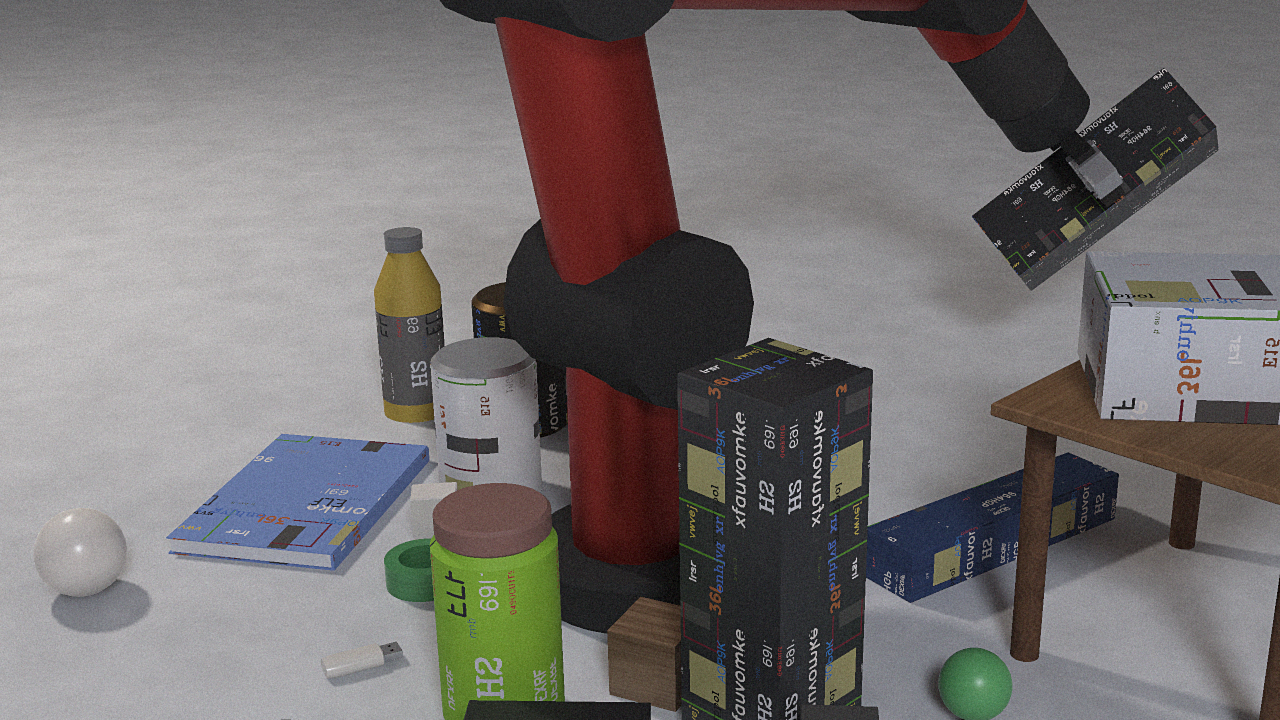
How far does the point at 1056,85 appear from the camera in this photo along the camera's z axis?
1.181 meters

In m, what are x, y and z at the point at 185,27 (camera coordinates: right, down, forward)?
(-0.952, -0.696, 3.254)

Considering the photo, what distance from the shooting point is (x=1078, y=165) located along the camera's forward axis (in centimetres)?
118.5

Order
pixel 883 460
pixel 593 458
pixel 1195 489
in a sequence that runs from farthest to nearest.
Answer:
pixel 883 460
pixel 1195 489
pixel 593 458

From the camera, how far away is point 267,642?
947 mm

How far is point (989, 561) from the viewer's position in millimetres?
1007

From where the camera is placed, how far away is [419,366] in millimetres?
1244

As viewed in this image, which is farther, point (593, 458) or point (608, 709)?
point (593, 458)

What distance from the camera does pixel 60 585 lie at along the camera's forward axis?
0.980 meters

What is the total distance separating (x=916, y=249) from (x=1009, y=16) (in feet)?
1.833

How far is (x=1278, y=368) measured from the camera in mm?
807

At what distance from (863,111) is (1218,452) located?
160.7 centimetres

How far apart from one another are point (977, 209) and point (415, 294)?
0.835 m

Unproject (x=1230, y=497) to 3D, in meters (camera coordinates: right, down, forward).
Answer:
(0.419, 0.098, 1.104)

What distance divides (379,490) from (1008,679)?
18.89 inches

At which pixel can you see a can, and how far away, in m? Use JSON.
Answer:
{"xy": [486, 413], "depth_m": 1.070}

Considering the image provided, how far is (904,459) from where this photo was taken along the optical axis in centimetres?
117.5

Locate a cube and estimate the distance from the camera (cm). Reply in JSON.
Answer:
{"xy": [647, 654], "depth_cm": 86.4}

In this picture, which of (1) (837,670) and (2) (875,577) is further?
(2) (875,577)
